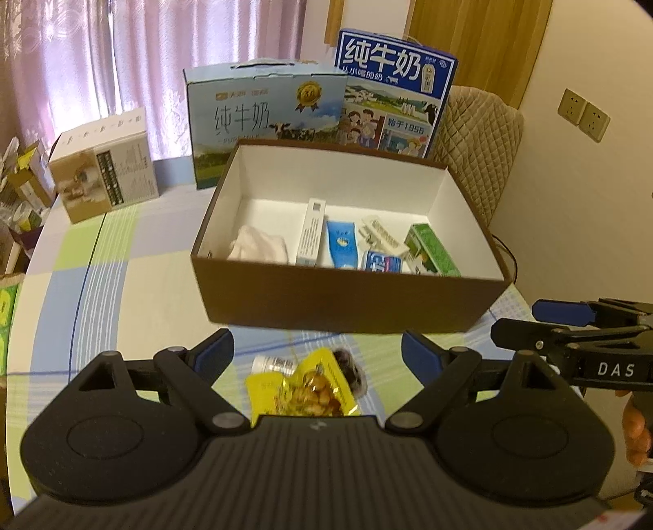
depth at the spot at (138, 91) = 41.2 inches
Euclidean distance the spot at (138, 91) to the spot at (392, 290) = 55.5 inches
estimated depth of the spot at (481, 226) = 14.1 inches
viewer distance to the spot at (392, 290) = 11.5 inches
the spot at (276, 413) vs the spot at (196, 158) closest = the spot at (276, 413)
camera-to-spot at (317, 153) distance = 17.4 inches
sensor-to-spot at (459, 256) distance = 16.4 inches
